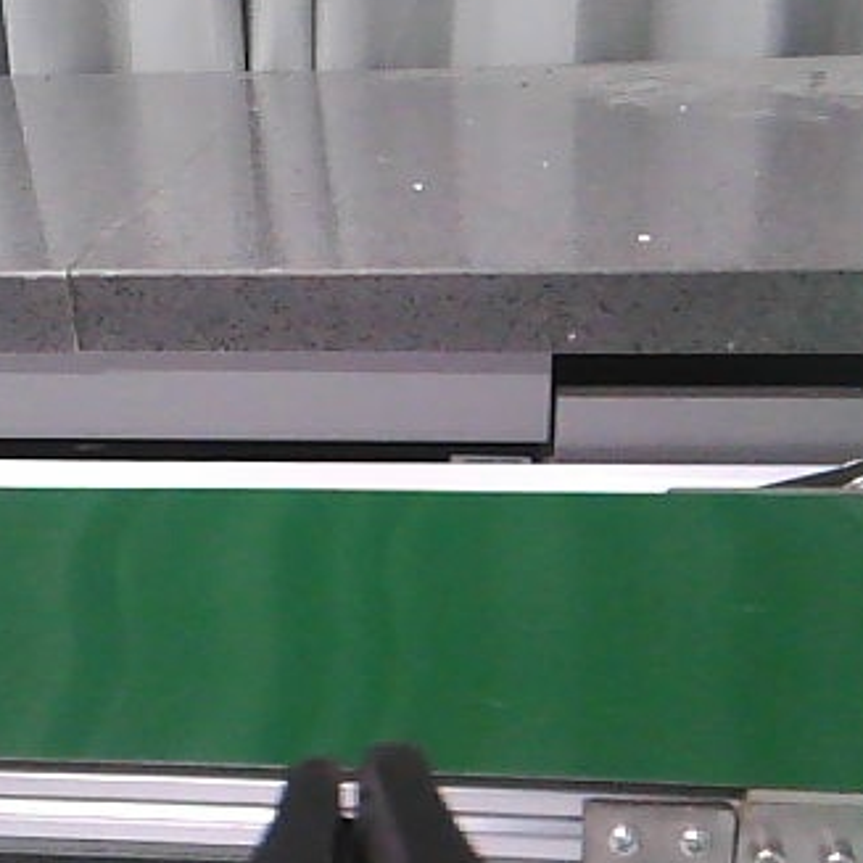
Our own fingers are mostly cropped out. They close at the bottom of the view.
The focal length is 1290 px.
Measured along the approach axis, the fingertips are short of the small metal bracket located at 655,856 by 15 cm.
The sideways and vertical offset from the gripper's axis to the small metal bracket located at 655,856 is 7 cm right and 11 cm down.
